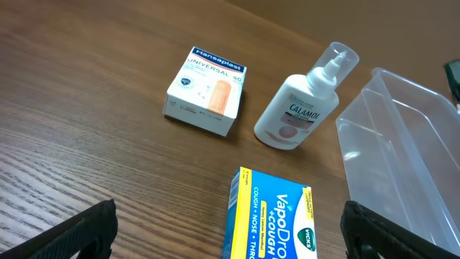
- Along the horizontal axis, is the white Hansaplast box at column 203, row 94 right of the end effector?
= nope
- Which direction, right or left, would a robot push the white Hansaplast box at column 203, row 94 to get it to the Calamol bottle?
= right
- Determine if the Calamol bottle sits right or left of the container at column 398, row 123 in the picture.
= left
